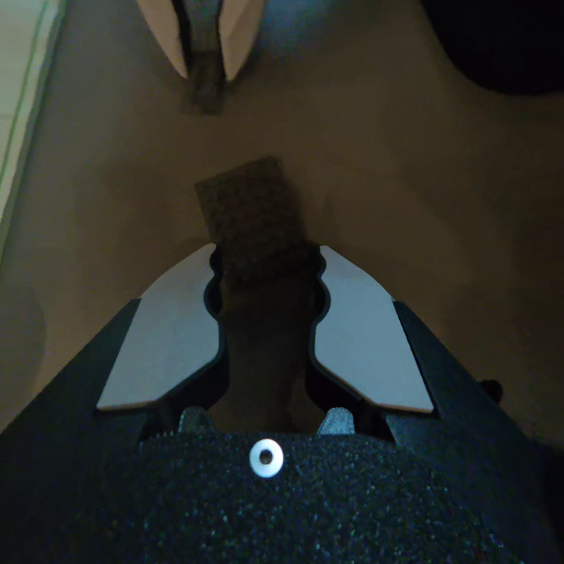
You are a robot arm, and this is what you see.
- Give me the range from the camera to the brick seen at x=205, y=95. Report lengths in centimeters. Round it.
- 13cm
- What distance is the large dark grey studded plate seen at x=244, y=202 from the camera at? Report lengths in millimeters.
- 145mm
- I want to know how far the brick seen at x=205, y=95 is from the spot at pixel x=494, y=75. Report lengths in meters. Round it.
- 0.16m
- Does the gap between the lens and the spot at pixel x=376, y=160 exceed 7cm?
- yep
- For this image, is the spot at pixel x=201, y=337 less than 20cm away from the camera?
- yep
